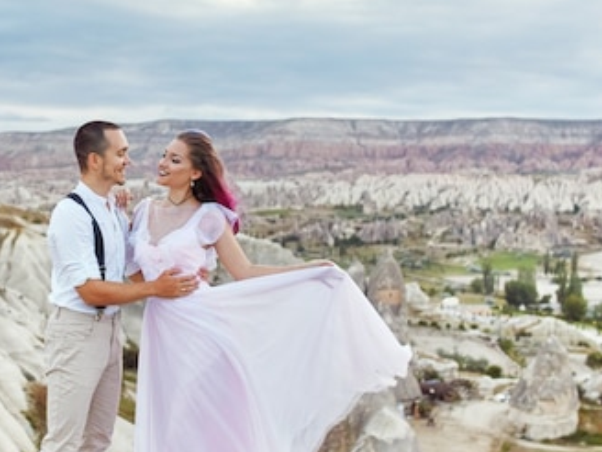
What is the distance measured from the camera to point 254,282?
582 cm

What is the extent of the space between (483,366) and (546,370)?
16244 millimetres

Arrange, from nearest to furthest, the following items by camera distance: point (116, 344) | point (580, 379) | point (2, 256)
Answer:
point (116, 344) < point (580, 379) < point (2, 256)

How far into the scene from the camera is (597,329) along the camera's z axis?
214 feet

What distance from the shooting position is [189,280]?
5397mm

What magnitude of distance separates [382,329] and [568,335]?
56930mm

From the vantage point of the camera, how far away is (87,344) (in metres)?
5.15

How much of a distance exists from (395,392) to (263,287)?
93.7 ft

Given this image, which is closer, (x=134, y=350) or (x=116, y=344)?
(x=116, y=344)

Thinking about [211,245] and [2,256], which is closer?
[211,245]

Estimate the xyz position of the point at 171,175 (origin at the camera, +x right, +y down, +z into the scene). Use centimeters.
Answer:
(-77, -30, 545)

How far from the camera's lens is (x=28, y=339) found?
3546cm

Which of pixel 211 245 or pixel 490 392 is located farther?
pixel 490 392

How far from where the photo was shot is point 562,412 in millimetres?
34008

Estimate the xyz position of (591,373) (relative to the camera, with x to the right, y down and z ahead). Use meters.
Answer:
(12.79, 6.53, 41.75)

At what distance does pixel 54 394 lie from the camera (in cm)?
516

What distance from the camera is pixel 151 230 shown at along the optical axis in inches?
220

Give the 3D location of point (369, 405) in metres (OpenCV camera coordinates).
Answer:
(1.82, 4.77, 24.75)

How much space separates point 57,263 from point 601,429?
32.8 m

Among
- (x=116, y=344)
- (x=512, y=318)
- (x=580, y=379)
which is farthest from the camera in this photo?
(x=512, y=318)

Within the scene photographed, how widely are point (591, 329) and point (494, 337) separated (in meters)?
7.66

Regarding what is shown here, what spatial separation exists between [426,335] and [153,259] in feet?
186

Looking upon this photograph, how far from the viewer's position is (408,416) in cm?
3533
